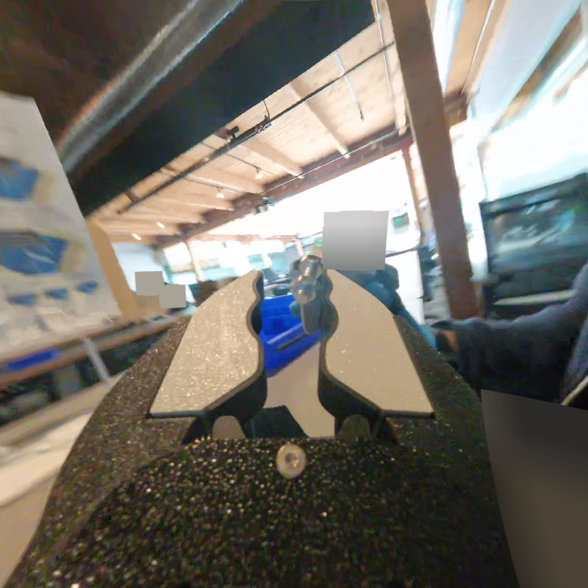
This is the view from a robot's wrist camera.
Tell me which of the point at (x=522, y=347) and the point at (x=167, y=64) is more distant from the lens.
the point at (x=167, y=64)
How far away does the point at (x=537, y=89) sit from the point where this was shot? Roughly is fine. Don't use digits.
three hundred six centimetres
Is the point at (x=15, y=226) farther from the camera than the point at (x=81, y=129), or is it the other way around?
the point at (x=81, y=129)
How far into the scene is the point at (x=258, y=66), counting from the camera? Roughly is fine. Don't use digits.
two hundred four centimetres
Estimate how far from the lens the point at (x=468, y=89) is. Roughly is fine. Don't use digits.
four hundred thirty-eight centimetres
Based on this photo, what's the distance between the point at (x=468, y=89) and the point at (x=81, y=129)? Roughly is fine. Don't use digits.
five hundred eighty-eight centimetres
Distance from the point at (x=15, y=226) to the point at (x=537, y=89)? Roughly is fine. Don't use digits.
five hundred centimetres
